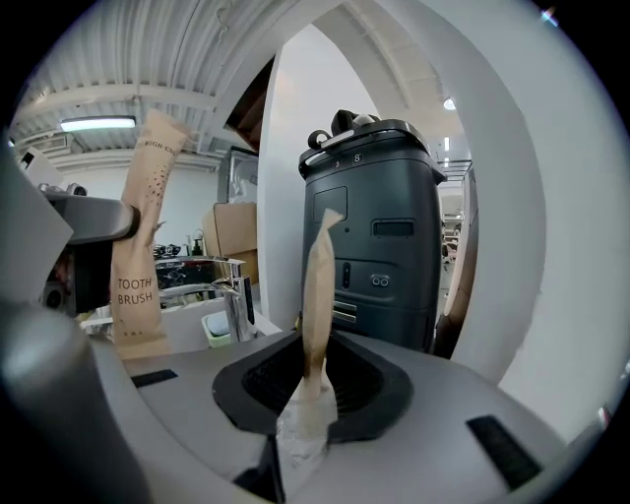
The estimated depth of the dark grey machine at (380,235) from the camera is 421 millimetres.
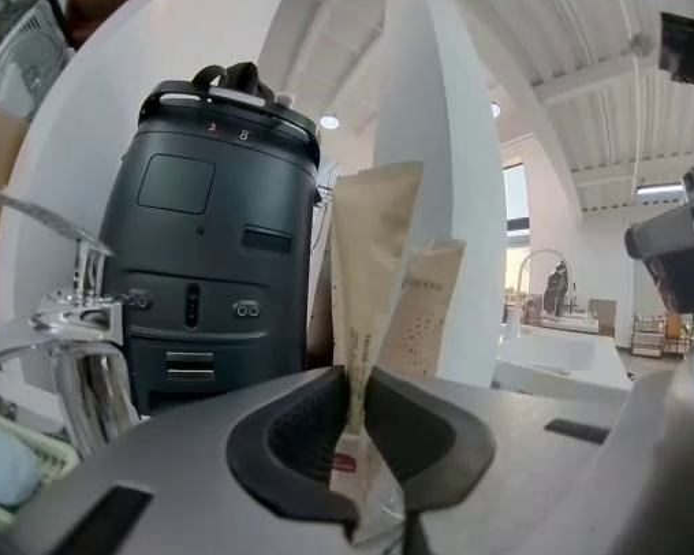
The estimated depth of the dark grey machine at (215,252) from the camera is 393 millimetres.
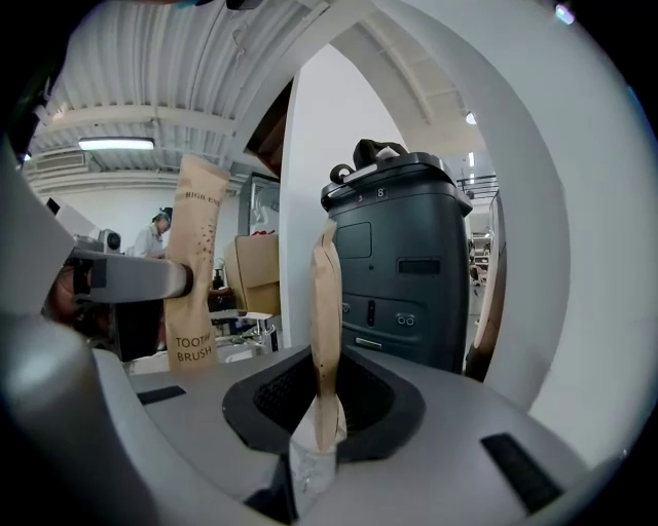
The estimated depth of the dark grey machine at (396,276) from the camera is 443 millimetres.
